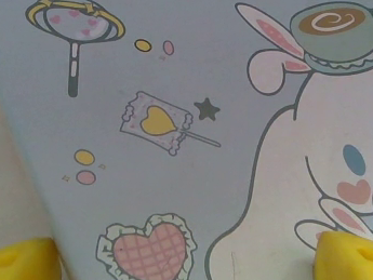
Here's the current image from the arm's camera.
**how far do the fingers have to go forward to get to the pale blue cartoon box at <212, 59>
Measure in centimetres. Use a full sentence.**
The along-axis distance from the fingertips to the pale blue cartoon box at <212, 59> works out to 2.9 centimetres.

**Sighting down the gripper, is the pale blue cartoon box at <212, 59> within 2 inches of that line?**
Yes.

